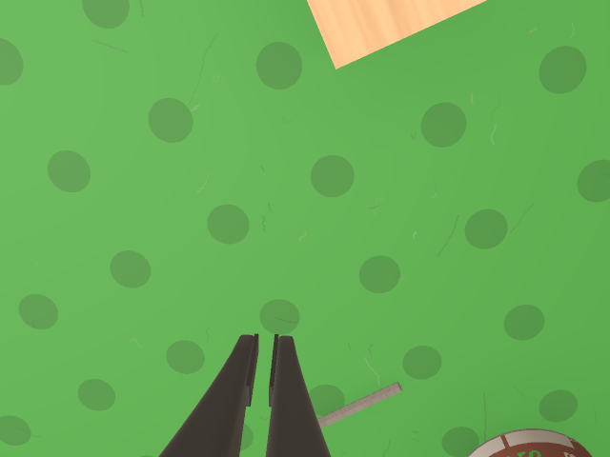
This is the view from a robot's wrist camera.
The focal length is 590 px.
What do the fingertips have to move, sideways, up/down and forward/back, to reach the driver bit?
0.030 m to the right, 0.040 m down and 0.024 m forward in the hand's frame.
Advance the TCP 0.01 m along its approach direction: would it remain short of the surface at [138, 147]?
Yes.
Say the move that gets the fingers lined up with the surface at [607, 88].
You'd go 0.100 m to the right and 0.069 m up.
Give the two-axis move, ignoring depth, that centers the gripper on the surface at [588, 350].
Needs 0.108 m to the right and 0.019 m down to point at the surface at [588, 350].
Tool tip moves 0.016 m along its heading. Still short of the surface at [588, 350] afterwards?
Yes.
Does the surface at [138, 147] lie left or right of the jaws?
That's left.
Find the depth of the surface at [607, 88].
0.173 m.
